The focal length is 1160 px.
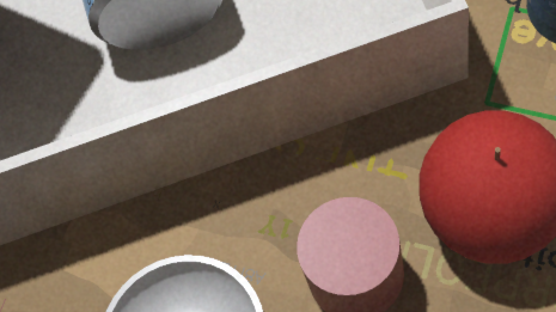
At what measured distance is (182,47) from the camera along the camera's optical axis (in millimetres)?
661

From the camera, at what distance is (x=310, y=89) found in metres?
0.59

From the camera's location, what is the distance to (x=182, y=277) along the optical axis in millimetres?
596

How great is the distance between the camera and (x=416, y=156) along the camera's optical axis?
2.024 ft

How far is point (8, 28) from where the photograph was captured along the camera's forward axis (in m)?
0.68

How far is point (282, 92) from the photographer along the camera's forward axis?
0.58m

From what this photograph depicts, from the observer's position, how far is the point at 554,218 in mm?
541

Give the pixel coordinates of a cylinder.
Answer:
[352,258]

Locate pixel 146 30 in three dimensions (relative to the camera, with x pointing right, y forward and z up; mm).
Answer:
(-72, 638, 68)

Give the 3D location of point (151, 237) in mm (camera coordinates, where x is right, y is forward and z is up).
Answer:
(-66, 620, -43)

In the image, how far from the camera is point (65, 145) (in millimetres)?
564
